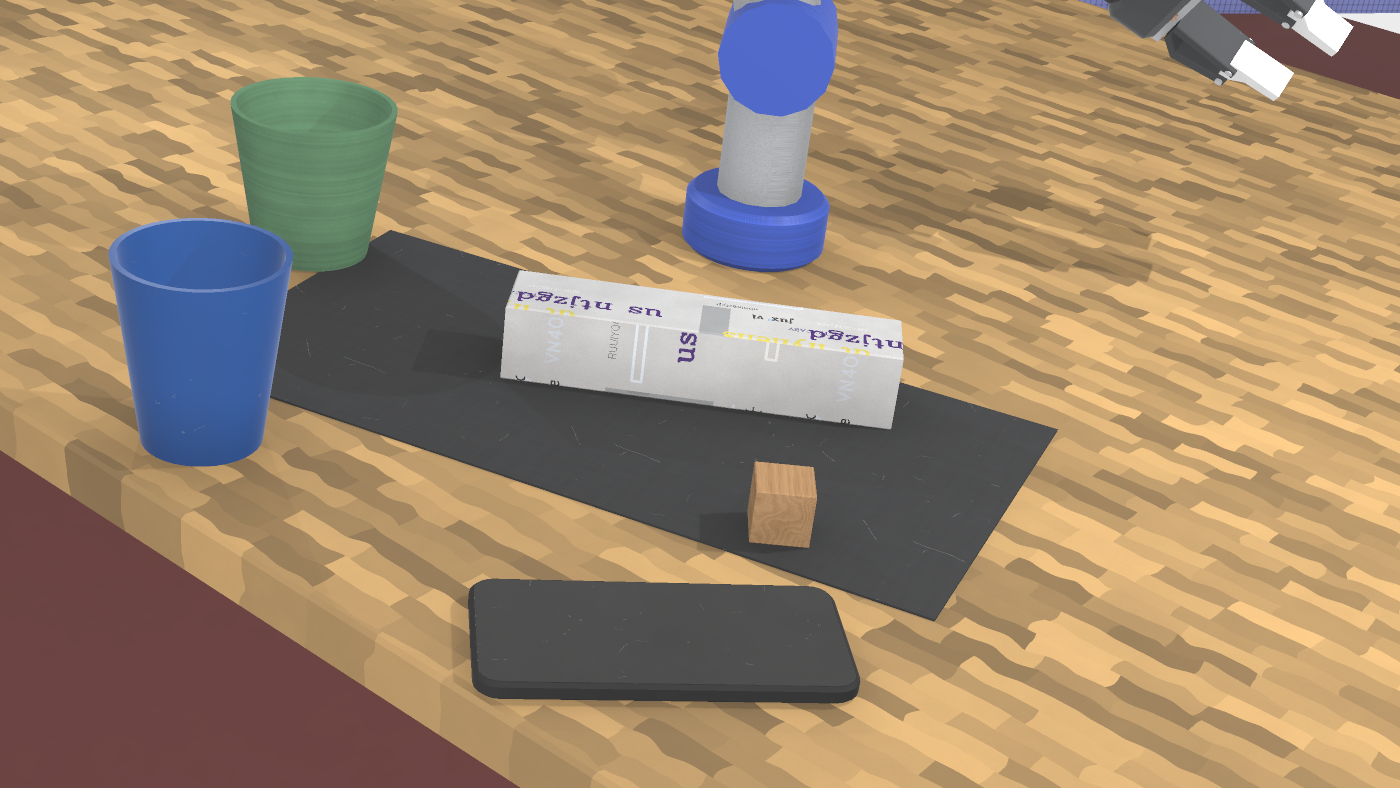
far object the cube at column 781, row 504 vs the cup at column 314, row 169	The cup
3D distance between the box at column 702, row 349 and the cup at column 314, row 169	23.4 cm
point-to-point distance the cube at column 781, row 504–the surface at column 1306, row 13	41.6 cm
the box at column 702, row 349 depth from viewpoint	98.8 cm
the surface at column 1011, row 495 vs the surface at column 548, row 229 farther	The surface at column 548, row 229
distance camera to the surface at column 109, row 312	102.1 cm
